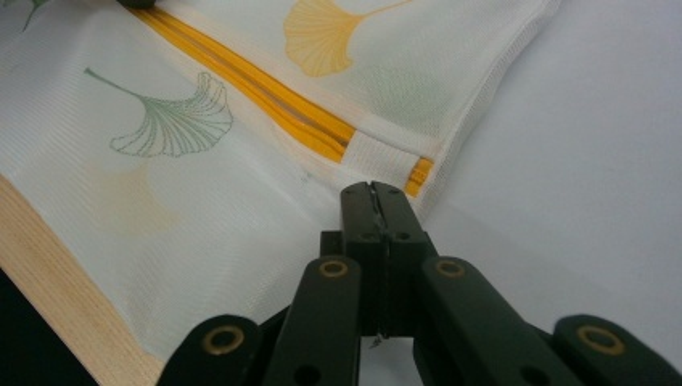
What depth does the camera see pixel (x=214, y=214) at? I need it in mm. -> 107 millimetres from the camera.
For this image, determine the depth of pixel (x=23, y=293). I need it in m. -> Pixel (x=23, y=293) sits about 0.145 metres away.
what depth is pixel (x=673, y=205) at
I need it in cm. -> It's roughly 11.4 centimetres from the lens.
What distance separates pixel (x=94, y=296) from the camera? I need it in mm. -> I'd estimate 139 millimetres.
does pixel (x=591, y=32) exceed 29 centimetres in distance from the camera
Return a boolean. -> false
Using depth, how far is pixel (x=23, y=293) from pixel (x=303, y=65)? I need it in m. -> Around 0.149 metres, point to point.
